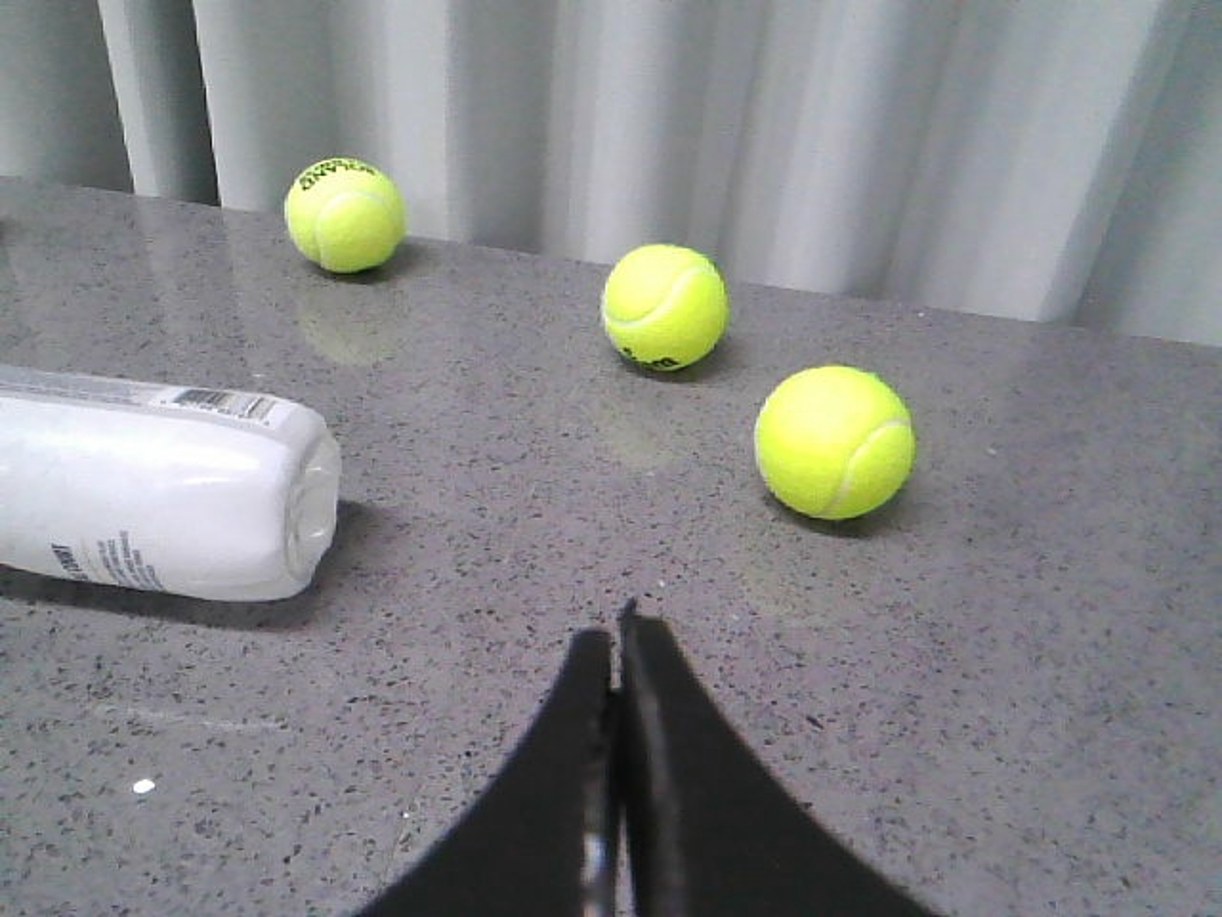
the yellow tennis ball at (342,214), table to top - 6.3 centimeters
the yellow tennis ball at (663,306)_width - 6.7 centimeters
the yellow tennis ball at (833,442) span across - 6.6 centimeters
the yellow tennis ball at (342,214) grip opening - 6.7 centimeters
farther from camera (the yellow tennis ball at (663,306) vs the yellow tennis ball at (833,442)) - the yellow tennis ball at (663,306)
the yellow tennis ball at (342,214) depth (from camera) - 53.6 centimeters
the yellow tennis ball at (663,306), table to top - 6.4 centimeters
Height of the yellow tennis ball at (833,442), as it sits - 6.2 centimeters
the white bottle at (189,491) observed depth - 30.1 centimeters
